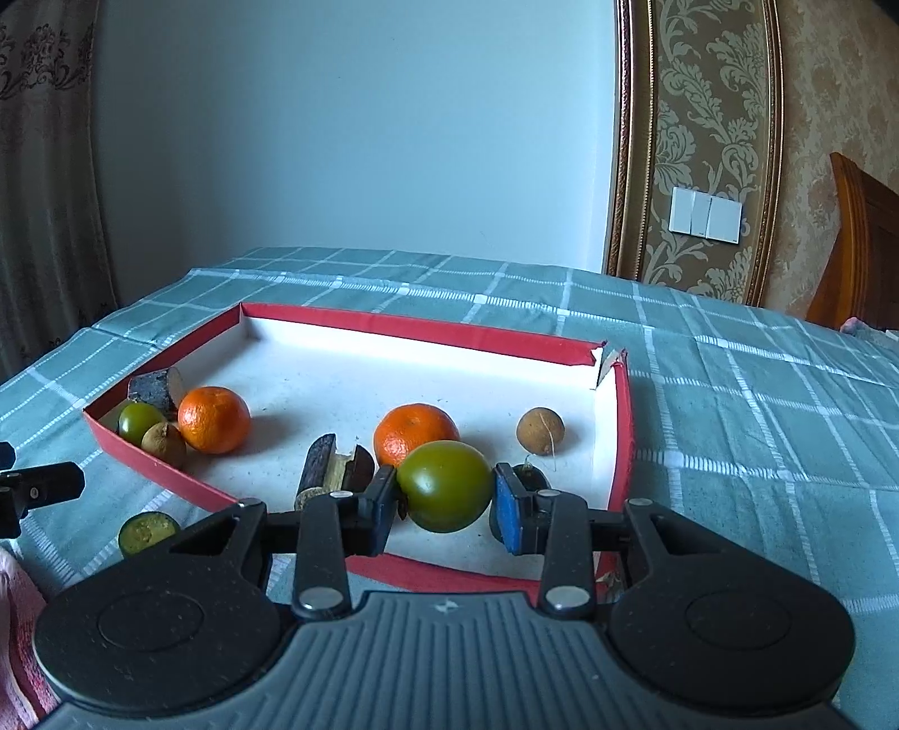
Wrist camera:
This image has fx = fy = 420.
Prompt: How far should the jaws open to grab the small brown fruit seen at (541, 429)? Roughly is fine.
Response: 3 centimetres

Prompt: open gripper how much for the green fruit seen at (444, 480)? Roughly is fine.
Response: 3 centimetres

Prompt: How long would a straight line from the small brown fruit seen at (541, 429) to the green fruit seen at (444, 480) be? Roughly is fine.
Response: 12 centimetres

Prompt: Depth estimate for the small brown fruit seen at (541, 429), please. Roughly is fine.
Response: 23 centimetres

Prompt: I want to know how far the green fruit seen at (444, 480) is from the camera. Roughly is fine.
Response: 12 centimetres

